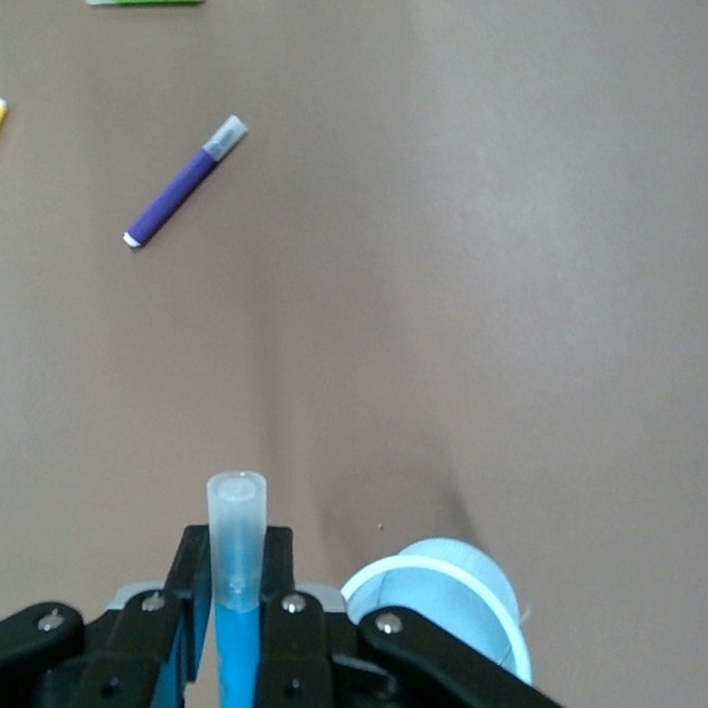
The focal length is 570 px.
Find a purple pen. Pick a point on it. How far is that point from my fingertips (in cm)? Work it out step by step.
Where the fingertips would meet: pixel (241, 564), depth ~ 16.4 cm
Purple pen: pixel (232, 132), depth ~ 44.9 cm
Ahead = object depth - fingertip depth = 44.9 - 16.4 = 28.5 cm
Right of the fingertips ~ -2.6 cm
Down from the fingertips ~ -23.7 cm
Distance = sqrt(ahead**2 + right**2 + down**2) = sqrt(28.5**2 + (-2.6)**2 + (-23.7)**2) = 37.2 cm
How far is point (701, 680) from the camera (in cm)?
28.7
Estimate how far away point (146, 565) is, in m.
0.42
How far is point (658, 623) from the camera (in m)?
0.30
